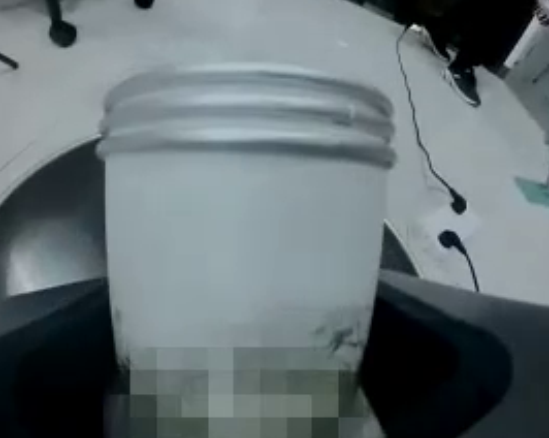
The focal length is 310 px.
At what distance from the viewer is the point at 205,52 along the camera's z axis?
0.779 m

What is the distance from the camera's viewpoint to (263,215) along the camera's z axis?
0.204 ft

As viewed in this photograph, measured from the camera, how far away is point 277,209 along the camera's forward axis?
62 millimetres

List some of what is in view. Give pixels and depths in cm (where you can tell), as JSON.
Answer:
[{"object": "white paper cup", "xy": [248, 232], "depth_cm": 6.3}, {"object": "round metal trash bin", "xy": [27, 240]}]

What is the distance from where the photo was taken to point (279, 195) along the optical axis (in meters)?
0.061
